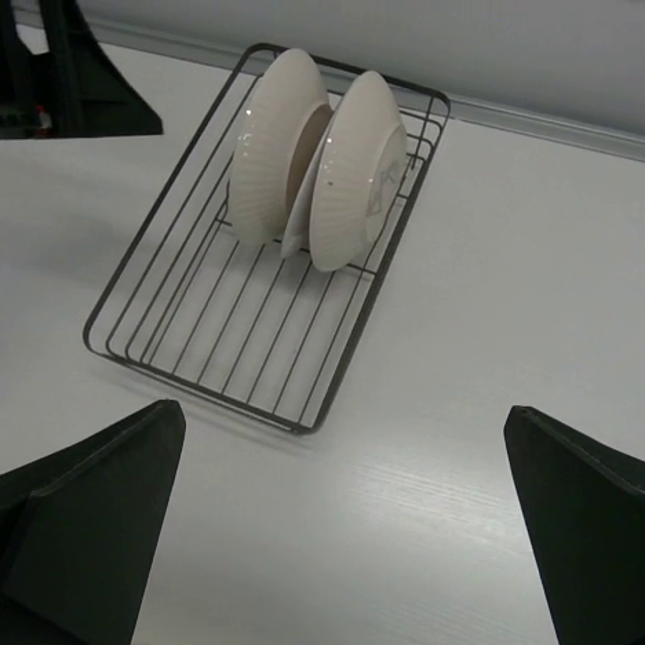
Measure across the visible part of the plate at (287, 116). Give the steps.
Actual size ≈ 18.3 cm
Edges: (236, 234), (310, 59)
Size in pixels = √((310 − 236)² + (234 − 59)²) = 190 px
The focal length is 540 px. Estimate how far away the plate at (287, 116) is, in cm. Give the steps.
Distance = focal length × actual size ÷ size in pixels = 540 × 18.3 ÷ 190 = 52.0 cm
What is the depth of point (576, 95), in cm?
71.7
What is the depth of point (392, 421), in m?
0.585
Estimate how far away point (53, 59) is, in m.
0.334
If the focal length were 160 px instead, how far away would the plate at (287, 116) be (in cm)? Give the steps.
Distance = focal length × actual size ÷ size in pixels = 160 × 18.3 ÷ 190 = 15.4 cm
